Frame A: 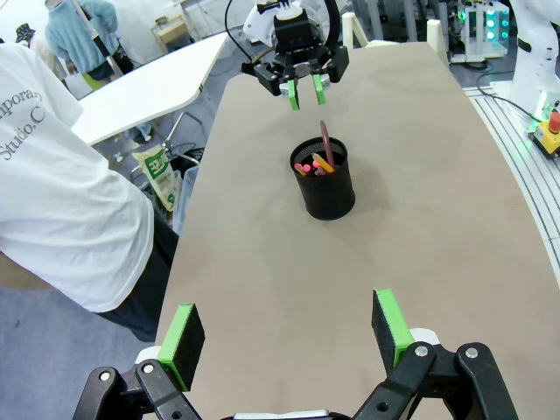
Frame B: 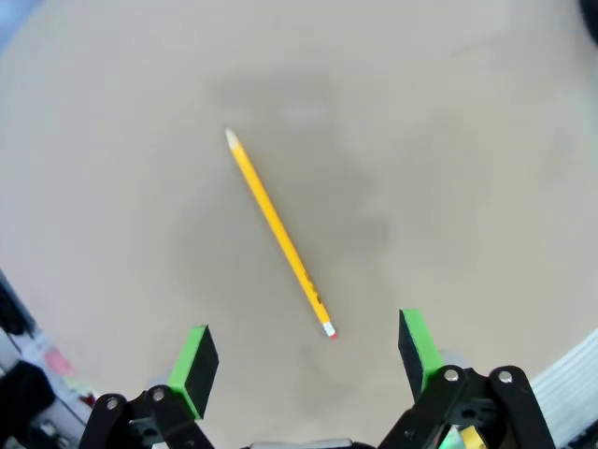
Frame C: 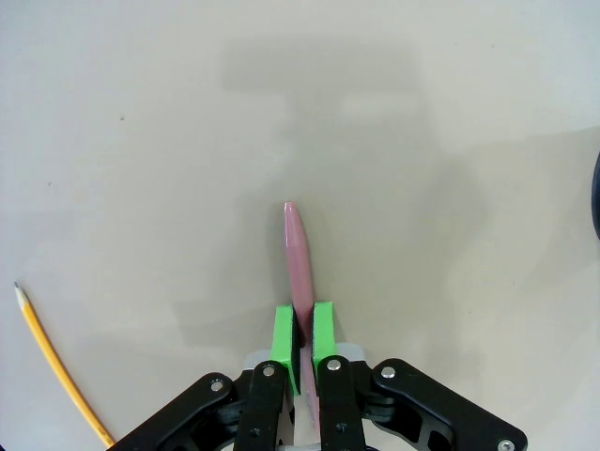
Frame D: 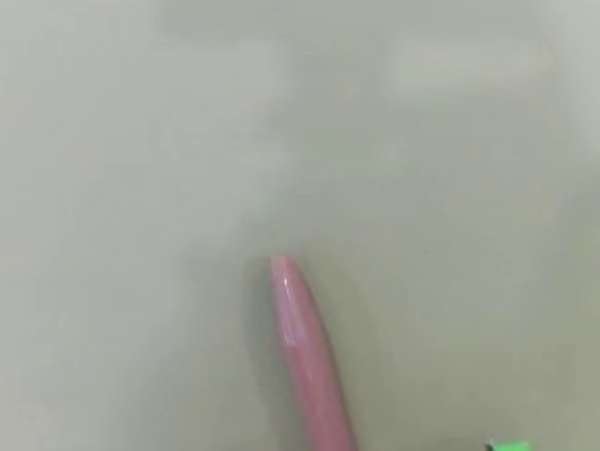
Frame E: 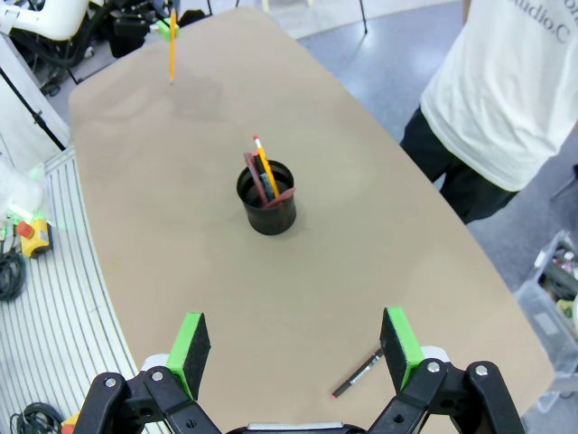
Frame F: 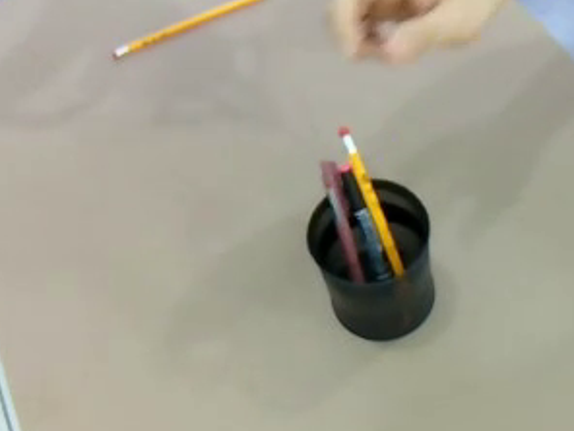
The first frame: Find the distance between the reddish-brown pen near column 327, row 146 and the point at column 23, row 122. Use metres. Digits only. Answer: 0.53
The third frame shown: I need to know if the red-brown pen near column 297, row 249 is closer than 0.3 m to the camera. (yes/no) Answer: yes
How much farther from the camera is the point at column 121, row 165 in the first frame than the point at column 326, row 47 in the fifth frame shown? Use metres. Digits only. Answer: 0.64
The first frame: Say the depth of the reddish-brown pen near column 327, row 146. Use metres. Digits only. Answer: 0.42
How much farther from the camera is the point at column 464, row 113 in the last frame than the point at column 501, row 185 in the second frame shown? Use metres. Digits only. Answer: 0.38
